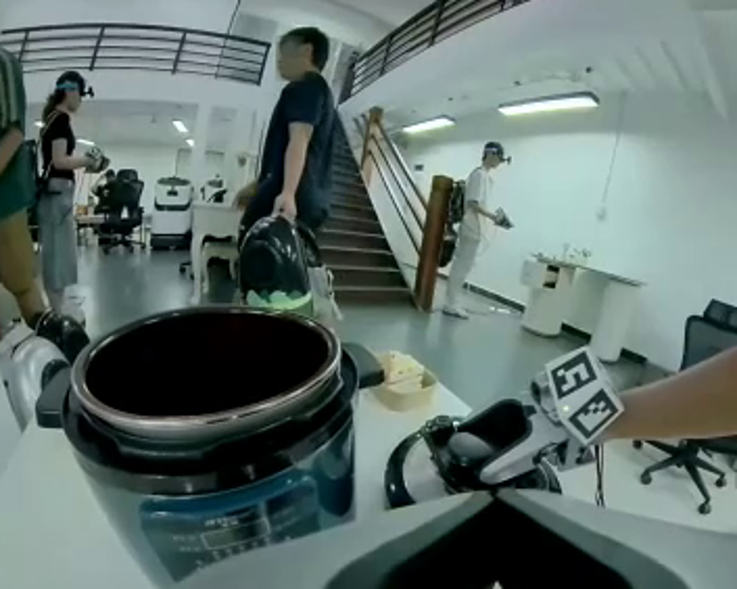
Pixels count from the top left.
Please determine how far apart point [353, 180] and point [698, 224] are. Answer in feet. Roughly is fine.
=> 13
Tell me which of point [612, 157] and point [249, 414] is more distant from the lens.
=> point [612, 157]
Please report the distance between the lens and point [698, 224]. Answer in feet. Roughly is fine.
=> 5
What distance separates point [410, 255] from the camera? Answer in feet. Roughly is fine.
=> 12
